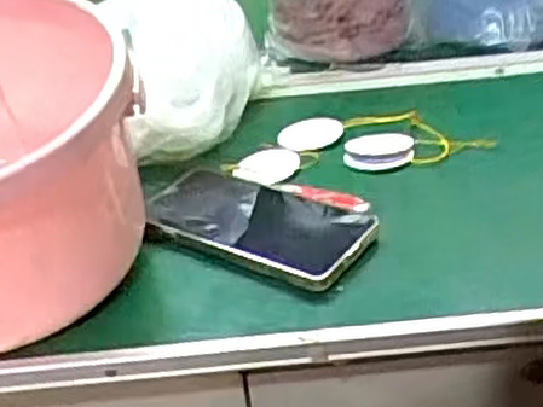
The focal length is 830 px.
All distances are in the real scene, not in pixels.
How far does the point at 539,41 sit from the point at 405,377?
1.456ft

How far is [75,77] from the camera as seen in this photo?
1.917 ft

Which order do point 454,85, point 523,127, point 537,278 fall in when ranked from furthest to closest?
point 454,85 → point 523,127 → point 537,278

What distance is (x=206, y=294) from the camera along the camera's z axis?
1.768ft

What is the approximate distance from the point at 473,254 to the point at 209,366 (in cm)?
20.0

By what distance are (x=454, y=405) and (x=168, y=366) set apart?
202 millimetres

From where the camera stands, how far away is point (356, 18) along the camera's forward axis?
0.870 metres

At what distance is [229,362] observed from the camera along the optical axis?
487 millimetres

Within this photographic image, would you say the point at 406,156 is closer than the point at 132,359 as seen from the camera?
No

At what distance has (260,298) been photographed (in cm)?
52.8

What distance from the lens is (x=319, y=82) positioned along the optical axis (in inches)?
32.76

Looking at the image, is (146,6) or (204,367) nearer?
(204,367)

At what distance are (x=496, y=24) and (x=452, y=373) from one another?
1.398 feet

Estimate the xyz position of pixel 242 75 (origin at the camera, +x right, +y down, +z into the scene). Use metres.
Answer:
(-0.025, -0.114, 0.765)

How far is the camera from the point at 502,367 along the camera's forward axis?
53.7 centimetres

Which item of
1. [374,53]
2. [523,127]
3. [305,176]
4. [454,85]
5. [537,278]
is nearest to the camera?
[537,278]

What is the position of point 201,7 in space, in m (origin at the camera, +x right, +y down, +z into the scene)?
(-0.056, -0.158, 0.695)

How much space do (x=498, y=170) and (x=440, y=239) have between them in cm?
10.3

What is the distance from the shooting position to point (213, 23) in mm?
709

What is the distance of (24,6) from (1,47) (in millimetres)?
47

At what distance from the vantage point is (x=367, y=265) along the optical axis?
53.8 cm

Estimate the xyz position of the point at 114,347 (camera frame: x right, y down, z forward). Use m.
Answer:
(-0.093, 0.086, 0.495)

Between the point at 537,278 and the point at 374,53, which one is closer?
the point at 537,278
